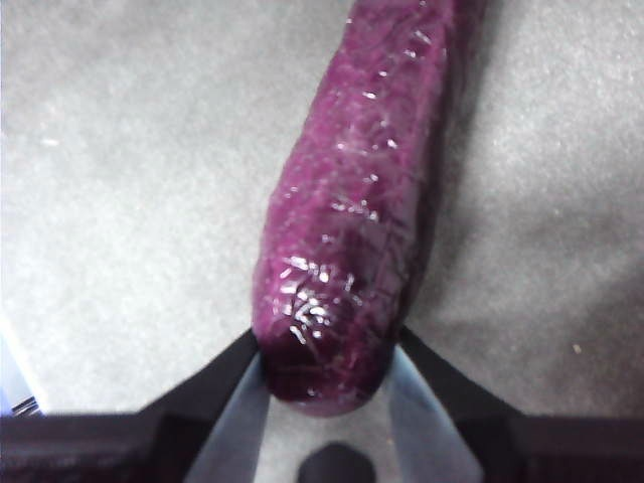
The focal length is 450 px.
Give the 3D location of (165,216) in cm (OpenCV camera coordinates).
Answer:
(-5.3, -0.7, 14.7)

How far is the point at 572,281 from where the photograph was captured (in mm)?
133

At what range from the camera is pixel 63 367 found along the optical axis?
0.147 meters

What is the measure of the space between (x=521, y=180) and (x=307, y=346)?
84 millimetres

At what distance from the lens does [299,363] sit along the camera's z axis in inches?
3.92

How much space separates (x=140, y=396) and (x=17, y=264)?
61mm

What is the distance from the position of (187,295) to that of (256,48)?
0.273 ft

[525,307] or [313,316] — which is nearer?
[313,316]

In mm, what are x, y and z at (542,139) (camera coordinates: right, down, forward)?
(64, -30, 138)

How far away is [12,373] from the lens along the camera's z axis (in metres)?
0.150

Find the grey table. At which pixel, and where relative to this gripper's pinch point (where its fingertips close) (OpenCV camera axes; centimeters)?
(122, 181), offset (-6.8, -4.5, 1.6)

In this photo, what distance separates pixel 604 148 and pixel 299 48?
99 millimetres

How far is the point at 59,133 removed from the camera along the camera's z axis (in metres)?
0.154

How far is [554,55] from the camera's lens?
13.9 centimetres

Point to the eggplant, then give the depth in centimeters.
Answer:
[352, 211], 10.2 centimeters

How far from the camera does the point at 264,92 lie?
0.148 meters

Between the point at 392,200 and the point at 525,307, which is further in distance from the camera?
the point at 525,307

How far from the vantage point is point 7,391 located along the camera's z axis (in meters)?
0.151
